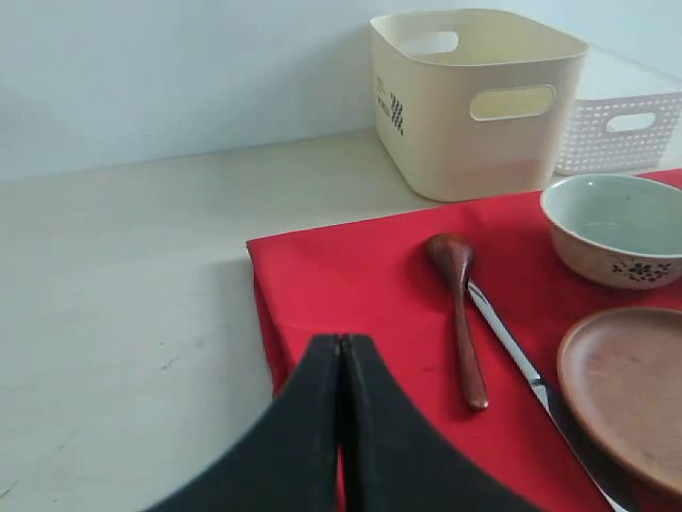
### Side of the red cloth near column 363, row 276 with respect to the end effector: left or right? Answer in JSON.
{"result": "right"}

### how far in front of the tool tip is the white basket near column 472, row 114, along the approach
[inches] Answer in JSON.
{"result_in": 14.9}

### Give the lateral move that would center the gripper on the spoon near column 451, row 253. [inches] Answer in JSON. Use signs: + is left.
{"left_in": -3.5}

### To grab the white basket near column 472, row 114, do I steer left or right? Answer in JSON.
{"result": "right"}

